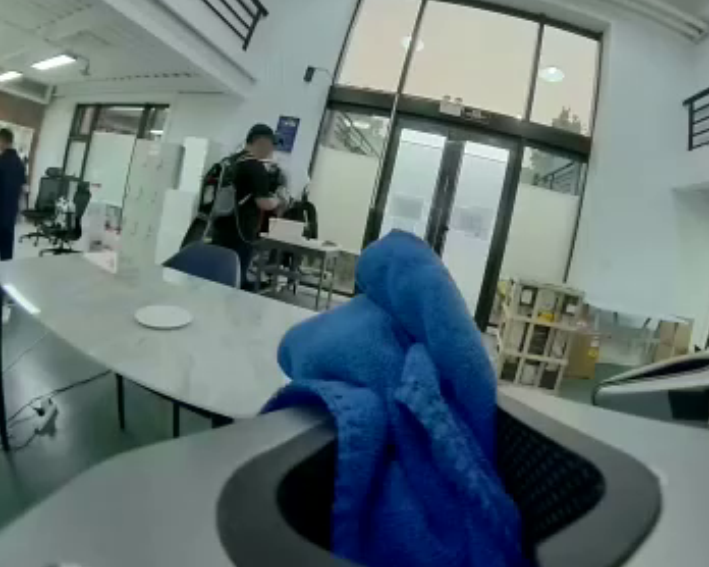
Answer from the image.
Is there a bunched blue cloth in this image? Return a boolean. true
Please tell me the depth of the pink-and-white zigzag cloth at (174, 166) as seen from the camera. not in frame
